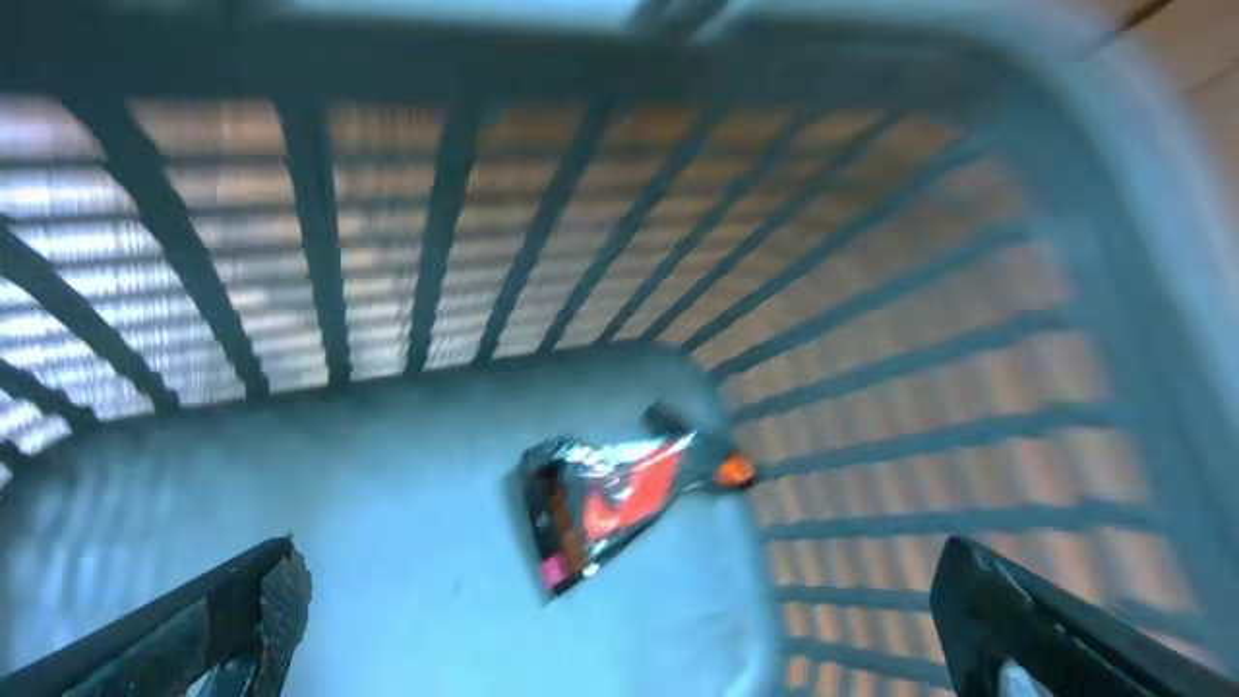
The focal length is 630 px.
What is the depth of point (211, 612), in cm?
7.5
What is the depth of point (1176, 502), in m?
0.199
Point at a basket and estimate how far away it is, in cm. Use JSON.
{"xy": [910, 291], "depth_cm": 27.0}
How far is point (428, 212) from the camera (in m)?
0.191
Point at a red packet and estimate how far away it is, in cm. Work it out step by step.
Location: (618, 498)
Edge pixels: (531, 530), (700, 432)
Apparent size = sqrt((700 - 531)^2 + (530 - 432)^2) = 195 px
True size: about 11.6 cm
Distance = focal length * true size / apparent size = 630 * 11.6 / 195 = 37.5 cm
